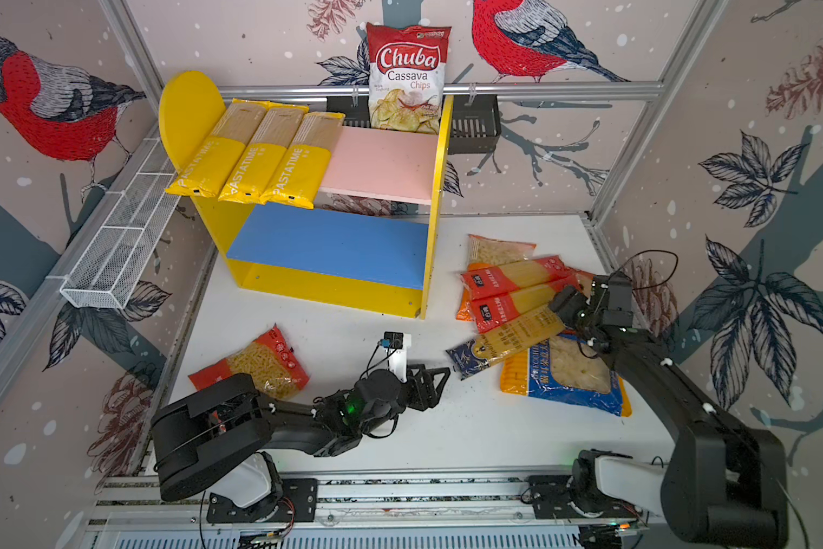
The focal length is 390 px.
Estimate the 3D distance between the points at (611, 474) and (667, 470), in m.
0.182
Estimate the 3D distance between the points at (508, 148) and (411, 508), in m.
0.890
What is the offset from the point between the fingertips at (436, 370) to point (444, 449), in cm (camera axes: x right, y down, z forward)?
1.7, 16.4, 0.3
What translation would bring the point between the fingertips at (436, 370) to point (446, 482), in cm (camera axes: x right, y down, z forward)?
1.5, 21.0, -3.4
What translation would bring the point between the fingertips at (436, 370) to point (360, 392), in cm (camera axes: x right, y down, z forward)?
-14.3, -2.1, -18.6
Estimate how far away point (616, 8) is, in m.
0.835
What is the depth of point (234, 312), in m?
1.030
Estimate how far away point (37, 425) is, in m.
0.644
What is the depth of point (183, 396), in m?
0.881
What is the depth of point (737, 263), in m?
0.761
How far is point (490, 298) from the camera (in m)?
0.970
